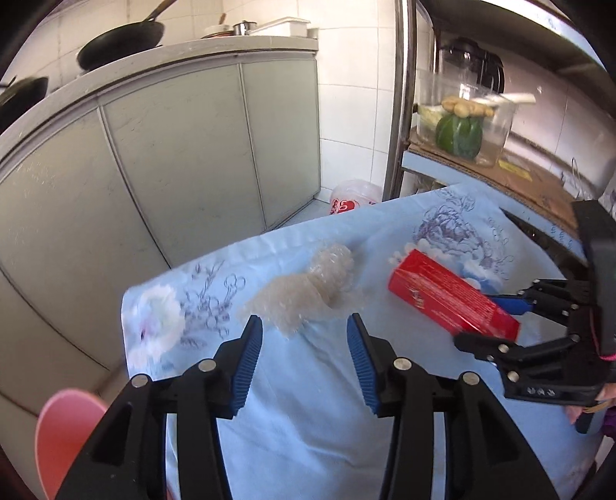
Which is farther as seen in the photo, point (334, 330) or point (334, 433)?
point (334, 330)

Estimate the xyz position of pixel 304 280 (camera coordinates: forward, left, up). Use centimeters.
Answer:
(17.3, 0.1, -1.4)

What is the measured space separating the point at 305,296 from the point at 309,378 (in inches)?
2.43

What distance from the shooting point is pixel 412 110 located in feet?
1.119

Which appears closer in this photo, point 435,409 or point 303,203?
point 435,409

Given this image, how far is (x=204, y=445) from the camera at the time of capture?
0.041 m

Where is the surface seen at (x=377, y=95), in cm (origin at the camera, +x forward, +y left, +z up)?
(66.7, -25.3, 59.2)

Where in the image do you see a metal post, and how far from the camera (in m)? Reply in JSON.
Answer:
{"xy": [400, 96], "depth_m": 0.326}

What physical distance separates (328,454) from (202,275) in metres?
0.187

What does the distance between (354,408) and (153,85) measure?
0.655 meters

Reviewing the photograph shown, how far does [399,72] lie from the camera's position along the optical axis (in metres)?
0.294

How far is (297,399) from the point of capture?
0.487 ft

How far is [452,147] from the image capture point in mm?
342

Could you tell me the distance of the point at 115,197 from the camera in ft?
1.304

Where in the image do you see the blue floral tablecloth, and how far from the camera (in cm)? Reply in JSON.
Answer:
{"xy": [308, 404], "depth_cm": 14.5}

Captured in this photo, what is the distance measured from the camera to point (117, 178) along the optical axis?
384mm

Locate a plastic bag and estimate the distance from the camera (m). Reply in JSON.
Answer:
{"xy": [354, 198], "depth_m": 0.935}

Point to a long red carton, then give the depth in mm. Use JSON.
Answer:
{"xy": [450, 304], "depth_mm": 169}

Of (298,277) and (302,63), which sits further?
(302,63)

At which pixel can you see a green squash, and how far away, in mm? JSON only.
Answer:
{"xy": [461, 132], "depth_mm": 312}

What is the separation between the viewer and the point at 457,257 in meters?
0.236

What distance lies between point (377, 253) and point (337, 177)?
876 mm

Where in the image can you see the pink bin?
(66,423)
